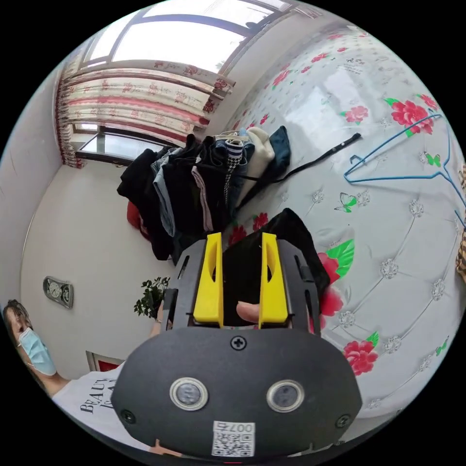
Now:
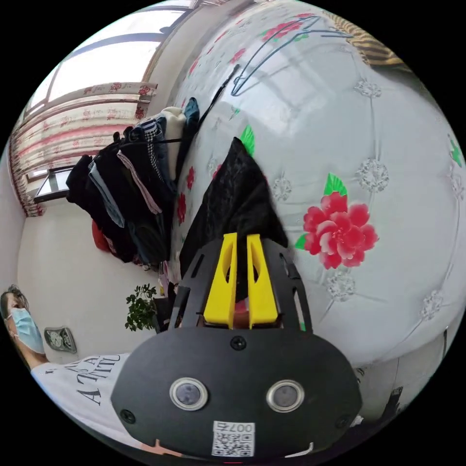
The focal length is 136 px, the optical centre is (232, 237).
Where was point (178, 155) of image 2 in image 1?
[251, 188]
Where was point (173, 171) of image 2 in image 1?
[240, 200]
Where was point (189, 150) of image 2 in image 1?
[265, 189]
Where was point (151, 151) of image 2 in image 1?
[228, 178]
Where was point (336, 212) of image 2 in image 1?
[364, 352]
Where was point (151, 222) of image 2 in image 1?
[198, 235]
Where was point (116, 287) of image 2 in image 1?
[134, 264]
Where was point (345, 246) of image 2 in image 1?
[356, 368]
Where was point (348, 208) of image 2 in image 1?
[370, 354]
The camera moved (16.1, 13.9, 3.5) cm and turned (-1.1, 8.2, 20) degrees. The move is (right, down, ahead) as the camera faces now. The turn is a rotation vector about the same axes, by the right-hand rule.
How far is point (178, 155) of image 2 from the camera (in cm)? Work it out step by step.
In image 1: (251, 188)
Lens distortion: too large to triangulate
Depth by eye ≈ 49.8 cm
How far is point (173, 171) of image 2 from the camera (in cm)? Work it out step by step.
In image 1: (240, 200)
Lens distortion: too large to triangulate
Depth by eye ≈ 54.5 cm
